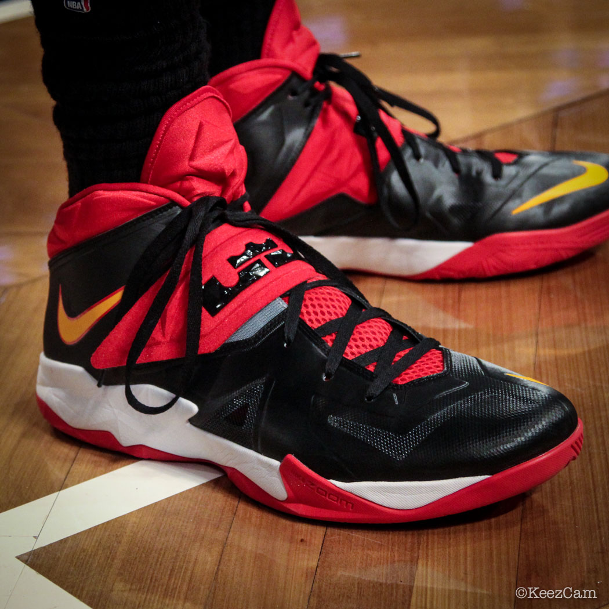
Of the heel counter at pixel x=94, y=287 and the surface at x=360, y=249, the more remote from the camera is the surface at x=360, y=249.
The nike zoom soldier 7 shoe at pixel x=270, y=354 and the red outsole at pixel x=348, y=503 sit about 3.7 inches from each other.
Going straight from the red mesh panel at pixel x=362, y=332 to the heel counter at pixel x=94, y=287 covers 6.2 inches.
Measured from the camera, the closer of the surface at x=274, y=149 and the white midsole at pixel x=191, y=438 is the white midsole at pixel x=191, y=438.
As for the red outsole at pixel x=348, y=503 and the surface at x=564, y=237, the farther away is the surface at x=564, y=237.
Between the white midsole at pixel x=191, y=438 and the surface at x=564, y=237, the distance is 12.9 inches.
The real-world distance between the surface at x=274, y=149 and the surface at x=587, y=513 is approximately 12.6 inches.
